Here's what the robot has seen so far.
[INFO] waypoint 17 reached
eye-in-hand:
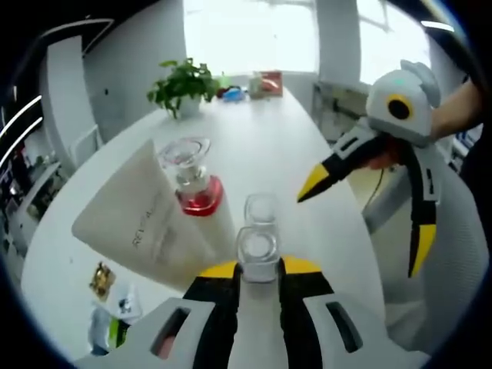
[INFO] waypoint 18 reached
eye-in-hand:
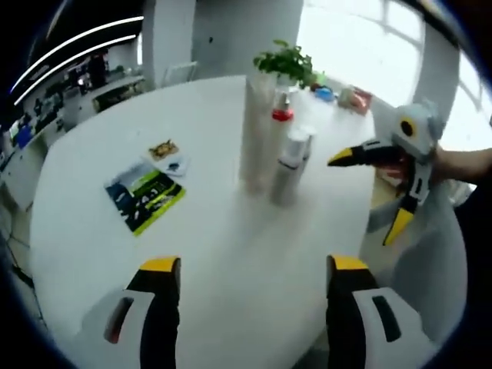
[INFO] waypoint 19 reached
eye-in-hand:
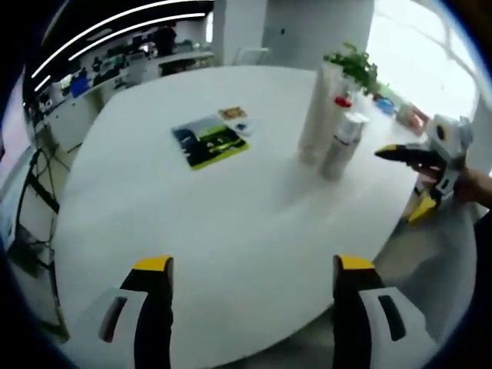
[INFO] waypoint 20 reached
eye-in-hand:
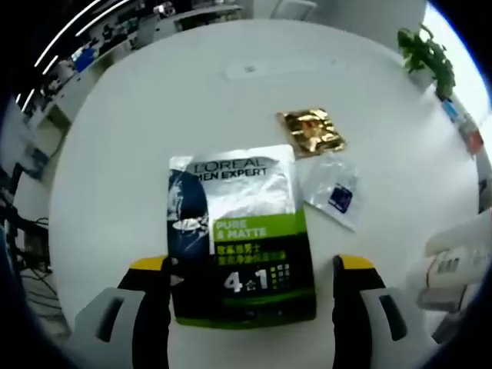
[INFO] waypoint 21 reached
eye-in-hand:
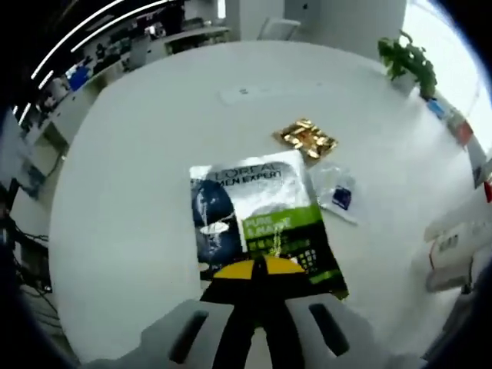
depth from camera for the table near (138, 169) 0.171 metres.
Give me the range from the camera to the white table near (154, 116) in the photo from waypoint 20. 0.186 metres.
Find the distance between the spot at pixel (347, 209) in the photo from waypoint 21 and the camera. 0.146 metres.
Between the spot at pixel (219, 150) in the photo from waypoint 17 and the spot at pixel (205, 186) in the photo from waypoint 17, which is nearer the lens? The spot at pixel (205, 186) in the photo from waypoint 17.
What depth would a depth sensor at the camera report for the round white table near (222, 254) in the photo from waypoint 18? 0.201 metres.
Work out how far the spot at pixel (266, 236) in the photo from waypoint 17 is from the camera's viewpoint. 0.104 metres.
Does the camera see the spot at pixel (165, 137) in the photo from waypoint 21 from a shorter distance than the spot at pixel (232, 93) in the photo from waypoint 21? Yes.
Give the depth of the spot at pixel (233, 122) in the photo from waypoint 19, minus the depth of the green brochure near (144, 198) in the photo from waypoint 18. 0.133 metres.
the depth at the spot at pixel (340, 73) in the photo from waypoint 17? 1.573 metres.
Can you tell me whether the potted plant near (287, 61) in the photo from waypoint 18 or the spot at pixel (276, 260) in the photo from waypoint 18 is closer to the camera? The spot at pixel (276, 260) in the photo from waypoint 18.
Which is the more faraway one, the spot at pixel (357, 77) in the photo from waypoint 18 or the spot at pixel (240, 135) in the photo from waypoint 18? The spot at pixel (357, 77) in the photo from waypoint 18.
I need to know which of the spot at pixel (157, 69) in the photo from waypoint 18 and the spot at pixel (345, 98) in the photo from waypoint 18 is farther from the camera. The spot at pixel (157, 69) in the photo from waypoint 18.
